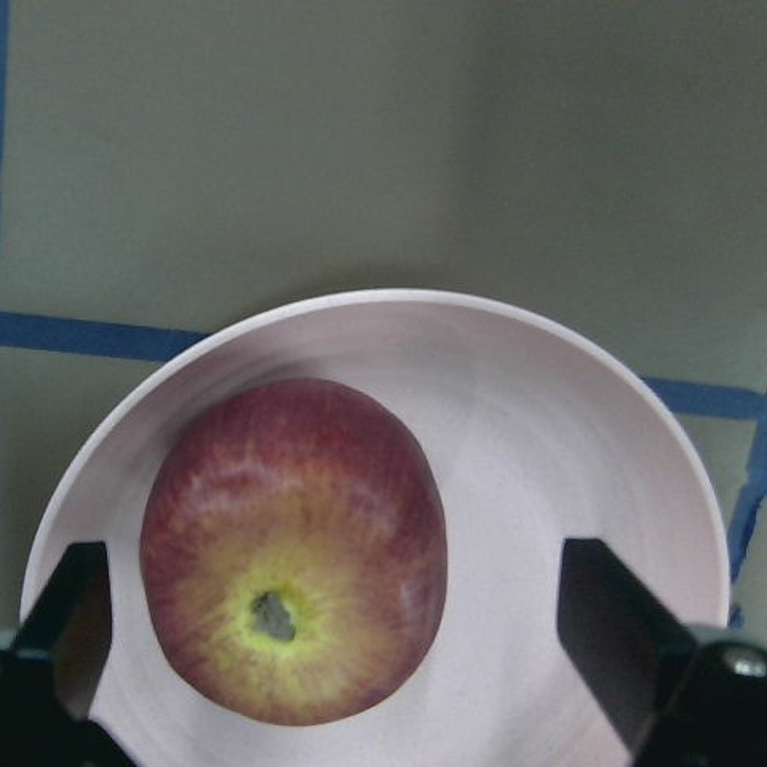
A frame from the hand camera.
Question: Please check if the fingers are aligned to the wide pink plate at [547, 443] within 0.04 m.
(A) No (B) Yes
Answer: A

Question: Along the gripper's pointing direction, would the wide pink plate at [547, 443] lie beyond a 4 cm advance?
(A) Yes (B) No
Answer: A

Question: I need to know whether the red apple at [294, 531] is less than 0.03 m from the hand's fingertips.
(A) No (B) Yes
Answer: B

